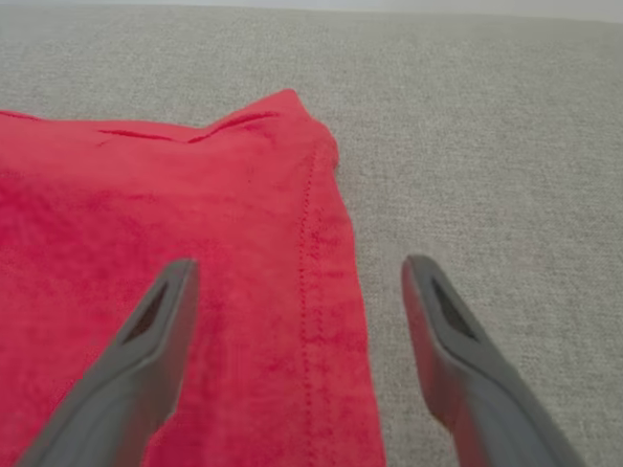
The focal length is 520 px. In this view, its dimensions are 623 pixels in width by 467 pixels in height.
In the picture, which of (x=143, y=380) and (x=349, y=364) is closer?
(x=143, y=380)

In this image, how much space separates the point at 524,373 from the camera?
0.13 metres

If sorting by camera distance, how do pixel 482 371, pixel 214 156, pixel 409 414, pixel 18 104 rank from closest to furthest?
pixel 482 371
pixel 409 414
pixel 214 156
pixel 18 104

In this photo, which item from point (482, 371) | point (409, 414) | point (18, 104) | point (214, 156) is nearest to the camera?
point (482, 371)

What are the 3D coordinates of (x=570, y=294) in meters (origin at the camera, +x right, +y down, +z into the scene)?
(0.077, 0.018, 0.151)

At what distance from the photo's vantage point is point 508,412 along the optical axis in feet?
0.23

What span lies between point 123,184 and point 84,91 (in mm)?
90

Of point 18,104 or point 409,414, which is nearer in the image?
point 409,414

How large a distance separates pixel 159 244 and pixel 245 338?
0.04 meters

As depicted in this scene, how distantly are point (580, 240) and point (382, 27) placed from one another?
0.18m

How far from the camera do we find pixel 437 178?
18.8 cm

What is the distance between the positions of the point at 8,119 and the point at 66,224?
61 mm

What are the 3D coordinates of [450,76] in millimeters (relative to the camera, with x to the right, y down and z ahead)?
(67, -75, 249)

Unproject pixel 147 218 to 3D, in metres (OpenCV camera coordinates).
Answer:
(-0.048, -0.005, 0.151)

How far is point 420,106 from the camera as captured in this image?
0.23m

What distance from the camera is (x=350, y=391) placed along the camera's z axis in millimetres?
125

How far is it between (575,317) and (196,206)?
0.12 m

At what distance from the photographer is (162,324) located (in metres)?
0.09

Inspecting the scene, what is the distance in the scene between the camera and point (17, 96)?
8.68 inches

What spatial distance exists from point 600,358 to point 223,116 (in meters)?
0.16

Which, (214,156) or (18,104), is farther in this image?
(18,104)

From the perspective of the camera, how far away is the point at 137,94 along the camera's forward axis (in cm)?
22.3

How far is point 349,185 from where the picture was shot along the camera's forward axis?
0.18 metres
